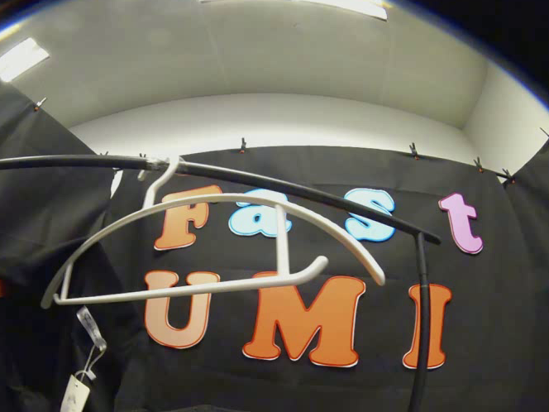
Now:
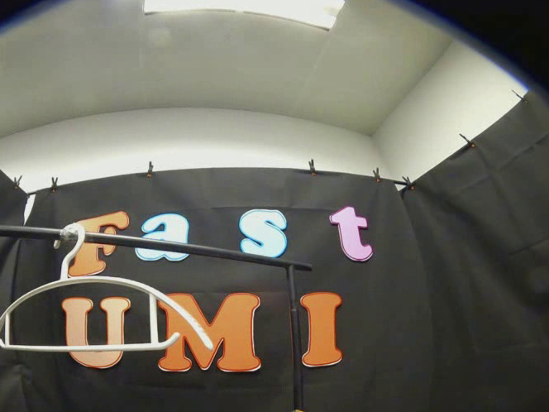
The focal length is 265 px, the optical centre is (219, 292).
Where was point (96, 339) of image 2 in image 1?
[177, 317]
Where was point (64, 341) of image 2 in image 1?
[141, 313]
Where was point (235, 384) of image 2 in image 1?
[323, 380]
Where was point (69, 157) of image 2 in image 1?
[156, 138]
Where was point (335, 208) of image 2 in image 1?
[443, 193]
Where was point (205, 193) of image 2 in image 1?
[304, 169]
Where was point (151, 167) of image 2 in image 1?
[244, 143]
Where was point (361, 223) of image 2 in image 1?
[470, 213]
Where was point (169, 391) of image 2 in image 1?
[248, 381]
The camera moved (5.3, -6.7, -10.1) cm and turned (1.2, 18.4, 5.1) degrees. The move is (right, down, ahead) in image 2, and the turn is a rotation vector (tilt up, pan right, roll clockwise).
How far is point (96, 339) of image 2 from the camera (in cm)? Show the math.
Match in image 1: (177, 317)
Lens distortion: too large to triangulate
Depth ≈ 106.5 cm
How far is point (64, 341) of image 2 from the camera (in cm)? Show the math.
Match in image 1: (141, 313)
Lens distortion: too large to triangulate
Depth ≈ 109.3 cm
